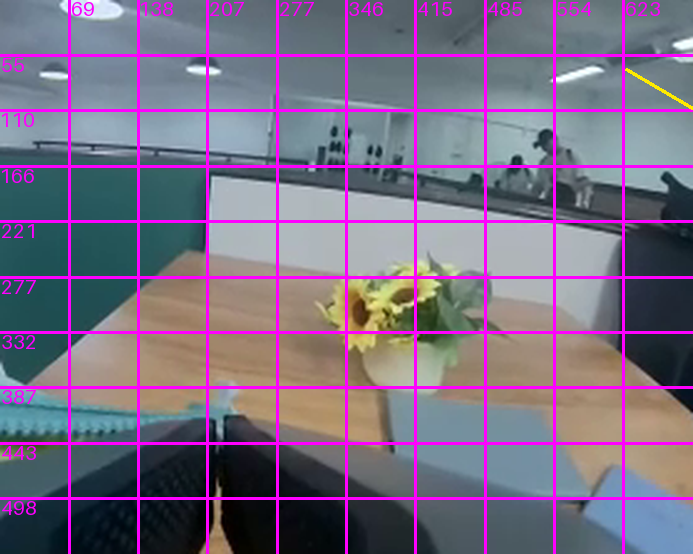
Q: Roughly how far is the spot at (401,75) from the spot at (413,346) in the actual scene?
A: 5.578m
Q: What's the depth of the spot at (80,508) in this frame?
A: 0.052m
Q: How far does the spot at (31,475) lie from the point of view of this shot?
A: 0.054m
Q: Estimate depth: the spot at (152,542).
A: 0.073m
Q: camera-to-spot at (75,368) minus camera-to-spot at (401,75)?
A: -4.775m
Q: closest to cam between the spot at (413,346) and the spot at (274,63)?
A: the spot at (413,346)
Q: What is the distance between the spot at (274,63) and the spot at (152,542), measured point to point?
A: 5.497m
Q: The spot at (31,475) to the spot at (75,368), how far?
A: 0.432m
